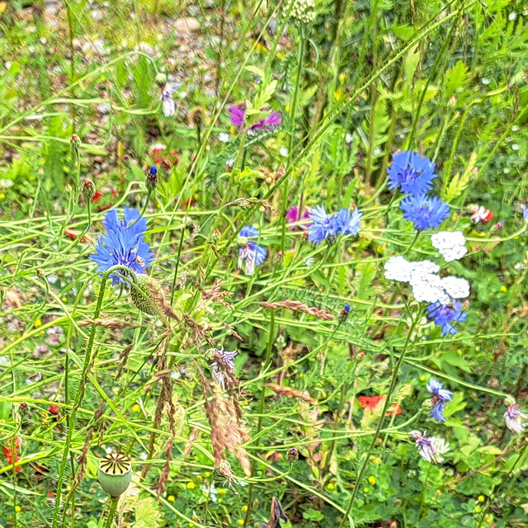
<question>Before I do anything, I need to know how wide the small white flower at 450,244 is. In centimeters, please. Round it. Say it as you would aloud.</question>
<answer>Two centimetres</answer>
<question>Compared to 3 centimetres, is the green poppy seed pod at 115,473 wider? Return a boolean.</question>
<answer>False</answer>
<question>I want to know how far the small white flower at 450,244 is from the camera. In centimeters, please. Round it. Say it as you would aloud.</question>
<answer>Seventy-one centimetres</answer>
